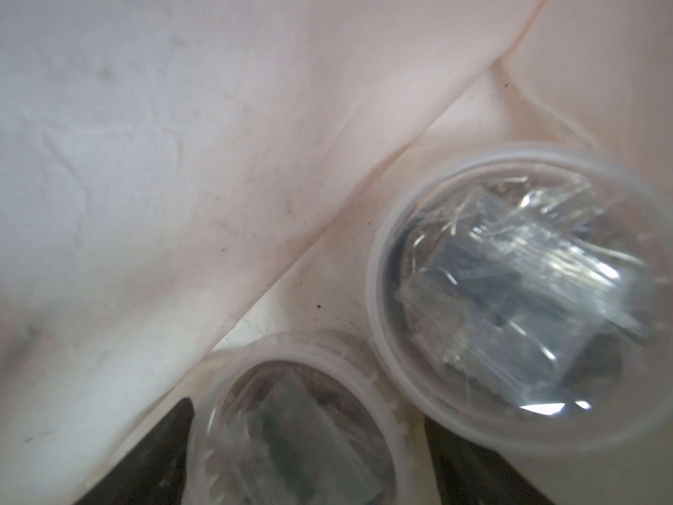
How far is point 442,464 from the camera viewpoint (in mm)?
88

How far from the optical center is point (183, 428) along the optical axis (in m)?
0.08

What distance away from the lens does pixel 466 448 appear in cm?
7.8

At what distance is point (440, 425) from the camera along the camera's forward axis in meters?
0.09

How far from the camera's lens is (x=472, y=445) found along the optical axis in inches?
3.04

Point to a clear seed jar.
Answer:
[291, 428]

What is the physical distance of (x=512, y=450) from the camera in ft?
0.28

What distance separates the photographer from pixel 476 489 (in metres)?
0.07
